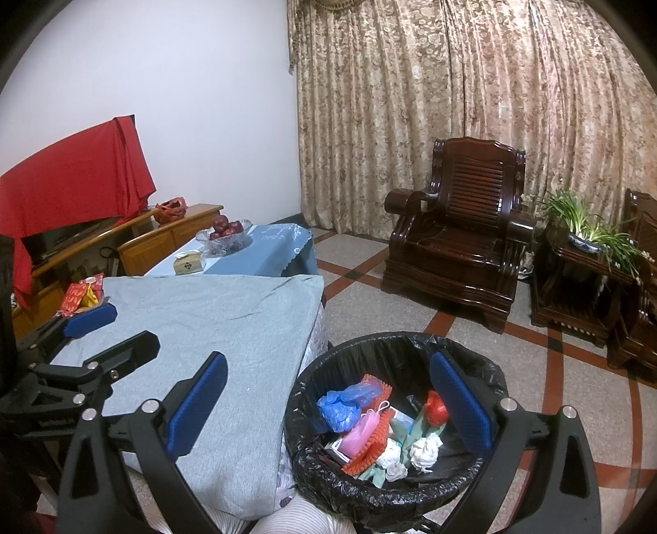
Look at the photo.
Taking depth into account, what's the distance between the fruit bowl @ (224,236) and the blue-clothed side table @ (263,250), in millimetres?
179 millimetres.

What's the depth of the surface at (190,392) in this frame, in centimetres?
7.8 centimetres.

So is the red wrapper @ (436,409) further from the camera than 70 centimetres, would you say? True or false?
False.

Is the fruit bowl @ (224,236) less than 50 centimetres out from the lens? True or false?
False.

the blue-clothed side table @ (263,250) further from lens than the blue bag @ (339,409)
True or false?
True.

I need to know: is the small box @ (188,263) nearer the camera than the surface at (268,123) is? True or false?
True.

